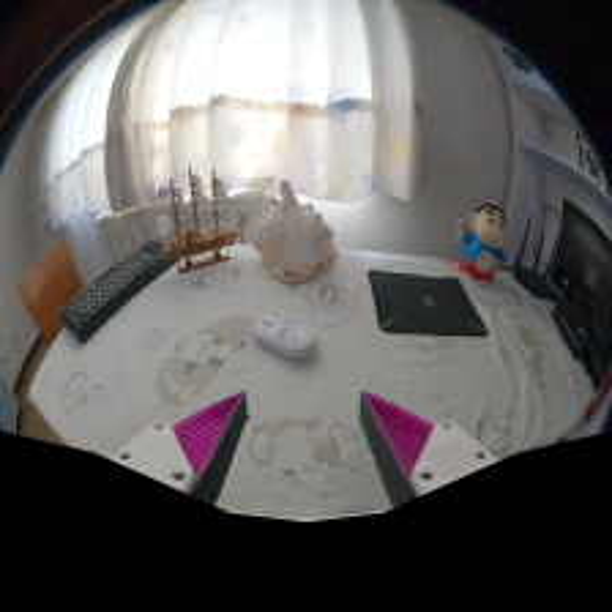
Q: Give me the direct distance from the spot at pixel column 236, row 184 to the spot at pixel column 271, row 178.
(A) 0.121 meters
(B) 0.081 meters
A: (A) 0.121 meters
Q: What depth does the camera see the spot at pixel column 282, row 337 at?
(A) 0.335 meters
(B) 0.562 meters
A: (A) 0.335 meters
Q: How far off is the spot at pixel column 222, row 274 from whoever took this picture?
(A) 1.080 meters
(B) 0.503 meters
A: (B) 0.503 meters
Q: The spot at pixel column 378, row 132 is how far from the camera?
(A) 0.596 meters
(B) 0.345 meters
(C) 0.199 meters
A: (A) 0.596 meters
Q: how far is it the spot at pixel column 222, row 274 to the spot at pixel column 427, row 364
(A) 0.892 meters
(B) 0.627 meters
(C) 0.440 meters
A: (C) 0.440 meters
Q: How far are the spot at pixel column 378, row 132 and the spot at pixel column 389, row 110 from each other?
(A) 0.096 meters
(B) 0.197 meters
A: (A) 0.096 meters
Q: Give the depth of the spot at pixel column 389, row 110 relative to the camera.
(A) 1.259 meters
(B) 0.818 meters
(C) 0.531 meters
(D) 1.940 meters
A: (C) 0.531 meters
